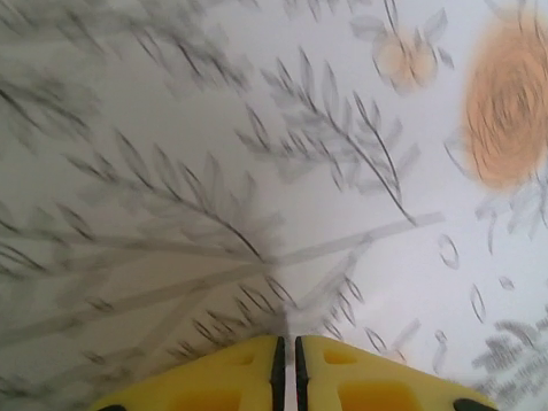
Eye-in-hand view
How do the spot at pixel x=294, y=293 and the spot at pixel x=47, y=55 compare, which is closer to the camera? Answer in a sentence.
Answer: The nearer to the camera, of the spot at pixel x=294, y=293 and the spot at pixel x=47, y=55, is the spot at pixel x=47, y=55.
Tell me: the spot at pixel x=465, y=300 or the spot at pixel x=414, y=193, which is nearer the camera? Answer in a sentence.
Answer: Comparing the spot at pixel x=465, y=300 and the spot at pixel x=414, y=193, the smaller distance from the camera belongs to the spot at pixel x=414, y=193.
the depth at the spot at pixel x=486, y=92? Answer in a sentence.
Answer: The distance from the camera to the spot at pixel x=486, y=92 is 11.2cm.
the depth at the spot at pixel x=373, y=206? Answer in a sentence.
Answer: The camera is separated from the spot at pixel x=373, y=206 by 10.1cm.
